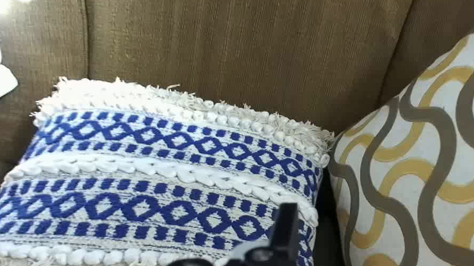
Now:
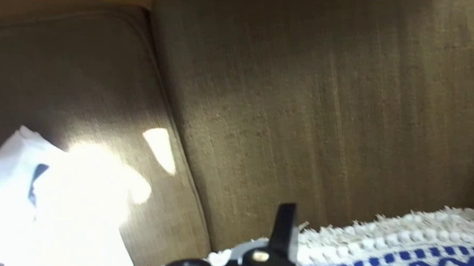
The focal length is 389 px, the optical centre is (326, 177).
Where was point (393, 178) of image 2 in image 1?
[268, 77]
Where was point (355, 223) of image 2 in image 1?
[220, 102]
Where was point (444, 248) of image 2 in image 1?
[274, 146]
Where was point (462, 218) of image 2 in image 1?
[311, 133]
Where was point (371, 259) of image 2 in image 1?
[207, 130]
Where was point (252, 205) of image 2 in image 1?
[132, 49]
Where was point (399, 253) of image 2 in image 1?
[234, 135]
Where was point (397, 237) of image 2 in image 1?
[242, 124]
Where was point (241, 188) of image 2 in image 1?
[126, 29]
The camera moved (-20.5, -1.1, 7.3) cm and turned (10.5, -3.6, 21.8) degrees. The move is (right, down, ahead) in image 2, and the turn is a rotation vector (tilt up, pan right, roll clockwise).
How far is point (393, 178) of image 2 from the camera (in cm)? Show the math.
Same point in image 1: (268, 77)
Lens distortion: small
Without the rotation = (268, 77) rotated by (-10.5, 3.6, -21.8) degrees = (275, 172)
Parallax in x = 275 - 393 = -118 px
Pixels from centre = 275 - 326 = -51 px
Depth = (focal length * move right - pixels from centre * move ahead) / parallax = (389 * (-20.5) - (-51) * 7.3) / (-118) = (-7974.5 - (-372.3)) / (-118) = -7602.2 / (-118) = 64.4 cm
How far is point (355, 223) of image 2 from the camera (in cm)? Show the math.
Same point in image 1: (220, 102)
Lens distortion: small
Without the rotation = (220, 102) rotated by (-10.5, 3.6, -21.8) degrees = (240, 212)
Parallax in x = 240 - 355 = -115 px
Pixels from centre = 240 - 326 = -86 px
Depth = (focal length * move right - pixels from centre * move ahead) / parallax = (389 * (-20.5) - (-86) * 7.3) / (-115) = (-7974.5 - (-627.8)) / (-115) = -7346.7 / (-115) = 63.9 cm
